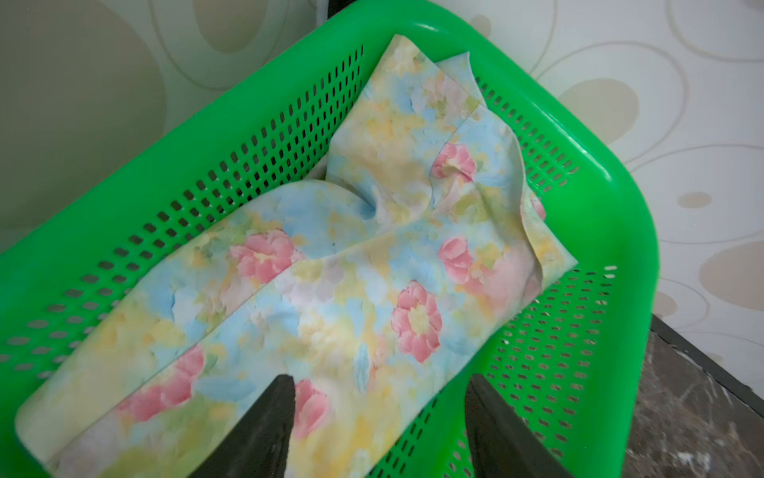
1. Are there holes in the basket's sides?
Yes, many small ones.
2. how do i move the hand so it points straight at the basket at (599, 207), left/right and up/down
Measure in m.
right 0.176m, up 0.014m
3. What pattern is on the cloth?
It has pink flowers over soft patches of blue and yellow.
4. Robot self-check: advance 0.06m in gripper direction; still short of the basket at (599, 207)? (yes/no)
yes
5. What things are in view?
A basket, a cloth, and gripper fingers.
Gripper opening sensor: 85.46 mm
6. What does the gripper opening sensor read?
The gripper opening sensor reads 85.46 mm.
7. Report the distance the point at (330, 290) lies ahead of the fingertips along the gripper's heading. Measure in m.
0.098m
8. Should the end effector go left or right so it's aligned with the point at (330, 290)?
left
